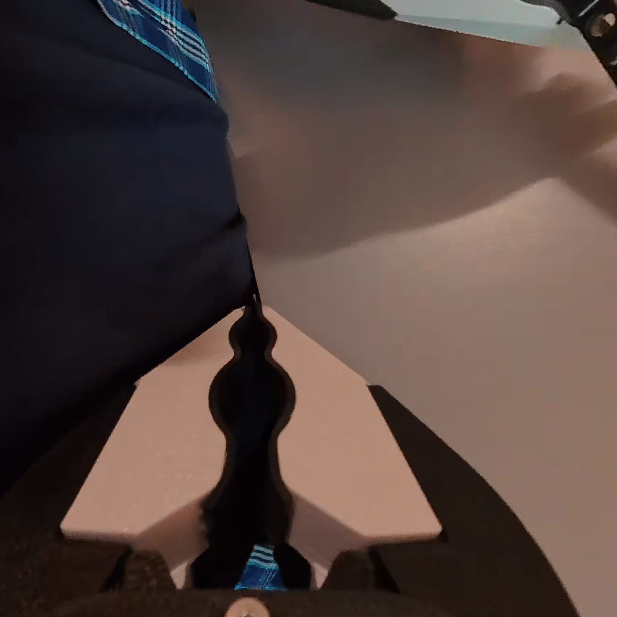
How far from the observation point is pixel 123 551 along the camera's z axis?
2.12 inches

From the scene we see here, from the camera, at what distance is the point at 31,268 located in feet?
0.268

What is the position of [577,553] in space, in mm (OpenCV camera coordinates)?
(72, 69, 115)

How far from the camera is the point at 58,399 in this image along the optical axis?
0.279ft

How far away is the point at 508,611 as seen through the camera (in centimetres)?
5.5

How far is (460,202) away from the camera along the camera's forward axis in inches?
6.08

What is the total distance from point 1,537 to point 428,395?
0.120 meters

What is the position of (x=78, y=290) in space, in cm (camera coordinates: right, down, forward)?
(-5.6, -0.4, 9.1)

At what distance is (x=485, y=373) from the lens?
13.5cm

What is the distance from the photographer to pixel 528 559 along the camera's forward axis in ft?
0.204

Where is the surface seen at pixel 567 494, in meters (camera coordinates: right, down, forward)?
(0.071, 0.054, 0.120)

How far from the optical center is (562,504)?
0.392 ft

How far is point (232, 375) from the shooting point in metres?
0.099
